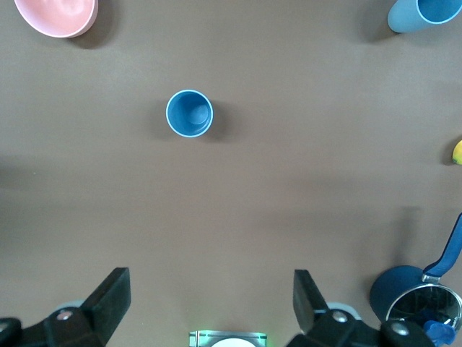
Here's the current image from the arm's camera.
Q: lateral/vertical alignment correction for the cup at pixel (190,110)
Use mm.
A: left by 71, up by 142
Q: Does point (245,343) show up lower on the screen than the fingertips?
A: yes
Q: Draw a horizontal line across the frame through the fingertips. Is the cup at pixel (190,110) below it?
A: no
